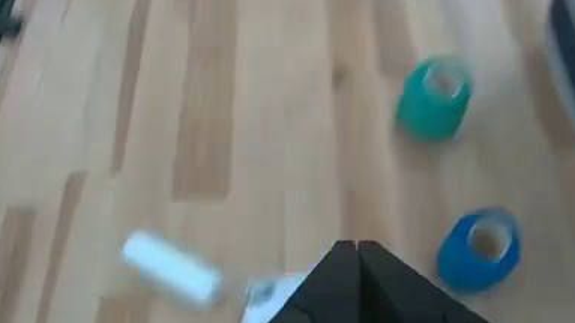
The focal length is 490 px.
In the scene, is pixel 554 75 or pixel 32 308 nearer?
pixel 32 308

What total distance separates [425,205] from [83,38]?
0.361 m

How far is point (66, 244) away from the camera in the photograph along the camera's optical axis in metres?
0.379

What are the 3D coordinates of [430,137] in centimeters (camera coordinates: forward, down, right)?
(39.6, -1.9, 11.7)

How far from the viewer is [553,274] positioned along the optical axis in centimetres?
34.3

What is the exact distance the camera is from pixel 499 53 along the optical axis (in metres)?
0.449

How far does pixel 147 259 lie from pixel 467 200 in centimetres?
24.4

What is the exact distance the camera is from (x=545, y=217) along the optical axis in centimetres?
36.6

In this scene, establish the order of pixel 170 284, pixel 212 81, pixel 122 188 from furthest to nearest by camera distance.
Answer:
pixel 212 81, pixel 122 188, pixel 170 284

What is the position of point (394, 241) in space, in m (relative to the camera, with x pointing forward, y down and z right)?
(0.364, 0.060, 0.081)

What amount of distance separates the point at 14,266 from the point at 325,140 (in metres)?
0.259

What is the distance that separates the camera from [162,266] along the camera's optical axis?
0.342 m

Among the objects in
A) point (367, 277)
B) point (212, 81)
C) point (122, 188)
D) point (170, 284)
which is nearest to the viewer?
point (367, 277)

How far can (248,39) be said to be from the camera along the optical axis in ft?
1.560

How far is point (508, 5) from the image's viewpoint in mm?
479

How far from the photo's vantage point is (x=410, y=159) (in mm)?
399

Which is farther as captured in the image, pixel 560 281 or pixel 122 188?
pixel 122 188

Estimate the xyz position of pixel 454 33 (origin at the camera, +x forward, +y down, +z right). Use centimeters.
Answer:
(46.5, -12.2, 16.0)

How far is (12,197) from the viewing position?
1.320 ft

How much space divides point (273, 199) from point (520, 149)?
208mm

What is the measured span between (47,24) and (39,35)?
0.015 metres

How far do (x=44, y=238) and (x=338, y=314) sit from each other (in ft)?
1.216
